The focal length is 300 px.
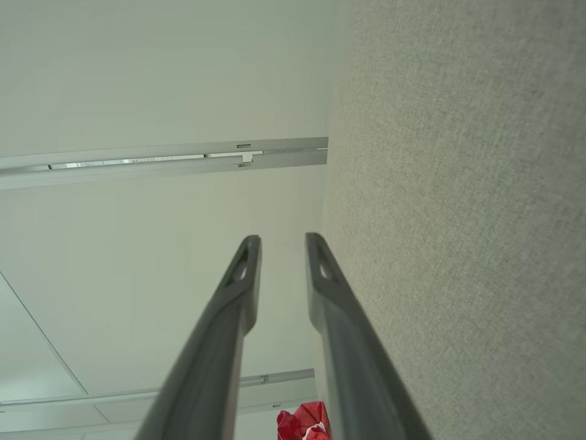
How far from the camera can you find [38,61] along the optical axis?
1.874 ft

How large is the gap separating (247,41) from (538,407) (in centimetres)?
70.7

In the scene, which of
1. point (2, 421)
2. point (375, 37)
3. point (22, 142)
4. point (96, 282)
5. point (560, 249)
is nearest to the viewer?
point (560, 249)

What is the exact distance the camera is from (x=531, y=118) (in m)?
0.128

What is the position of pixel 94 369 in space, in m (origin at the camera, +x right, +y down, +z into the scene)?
(-0.752, 0.570, 1.082)

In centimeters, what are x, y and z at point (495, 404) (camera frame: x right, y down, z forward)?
(10.6, 9.6, 16.1)

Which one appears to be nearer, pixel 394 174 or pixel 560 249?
pixel 560 249

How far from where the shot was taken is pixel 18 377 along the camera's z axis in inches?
39.16

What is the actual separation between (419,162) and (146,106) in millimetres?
659

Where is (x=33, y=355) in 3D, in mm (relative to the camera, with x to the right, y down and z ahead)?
(-886, 465, 949)

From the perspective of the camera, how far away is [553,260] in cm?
12.6

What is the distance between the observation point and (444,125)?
178 millimetres

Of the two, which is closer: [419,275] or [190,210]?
[419,275]

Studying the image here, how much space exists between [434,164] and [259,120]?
1.963ft

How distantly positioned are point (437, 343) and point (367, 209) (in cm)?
12.8

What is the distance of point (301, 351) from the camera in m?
1.243

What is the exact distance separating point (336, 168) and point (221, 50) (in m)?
0.438

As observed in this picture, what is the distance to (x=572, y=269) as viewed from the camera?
0.391 feet

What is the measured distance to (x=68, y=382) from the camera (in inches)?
41.41

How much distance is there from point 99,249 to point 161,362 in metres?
0.552

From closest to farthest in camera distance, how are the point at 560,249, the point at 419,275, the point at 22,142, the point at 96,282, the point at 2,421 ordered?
the point at 560,249 < the point at 419,275 < the point at 22,142 < the point at 96,282 < the point at 2,421

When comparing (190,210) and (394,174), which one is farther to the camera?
(190,210)

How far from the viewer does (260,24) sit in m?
0.616
